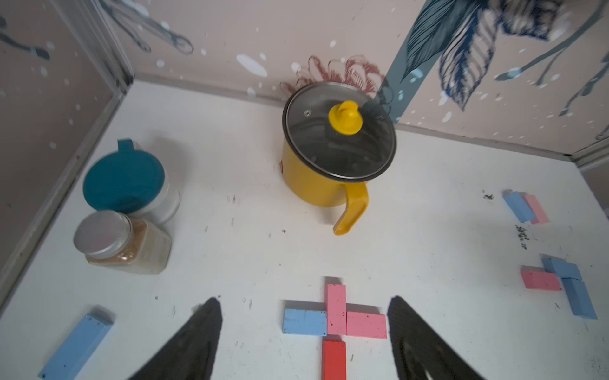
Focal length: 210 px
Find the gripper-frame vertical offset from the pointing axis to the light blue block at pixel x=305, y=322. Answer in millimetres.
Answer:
down 200
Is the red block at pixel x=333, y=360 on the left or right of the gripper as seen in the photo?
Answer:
right
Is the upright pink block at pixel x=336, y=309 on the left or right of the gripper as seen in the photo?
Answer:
right
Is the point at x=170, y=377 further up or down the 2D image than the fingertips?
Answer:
down
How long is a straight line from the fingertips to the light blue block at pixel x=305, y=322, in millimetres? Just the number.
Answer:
234
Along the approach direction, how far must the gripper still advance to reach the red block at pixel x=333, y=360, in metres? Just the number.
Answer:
0.091
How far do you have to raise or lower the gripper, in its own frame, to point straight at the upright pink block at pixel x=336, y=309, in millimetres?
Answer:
down 199
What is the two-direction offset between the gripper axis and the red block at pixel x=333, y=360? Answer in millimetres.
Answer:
right 41, down 230
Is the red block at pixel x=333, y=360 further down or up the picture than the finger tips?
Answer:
down
